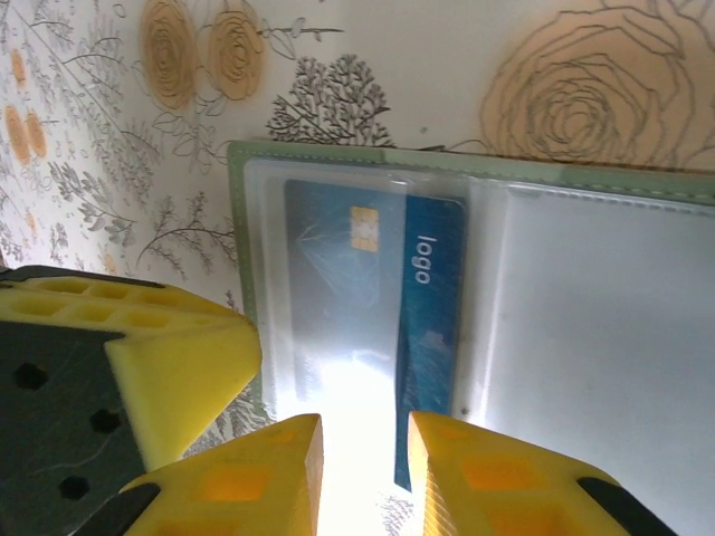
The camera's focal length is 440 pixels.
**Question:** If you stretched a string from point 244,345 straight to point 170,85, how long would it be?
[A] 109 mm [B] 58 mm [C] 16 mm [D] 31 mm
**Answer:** [A]

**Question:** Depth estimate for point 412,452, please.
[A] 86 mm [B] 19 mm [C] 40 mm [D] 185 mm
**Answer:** [A]

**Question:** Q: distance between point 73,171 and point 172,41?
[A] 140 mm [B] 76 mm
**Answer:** [A]

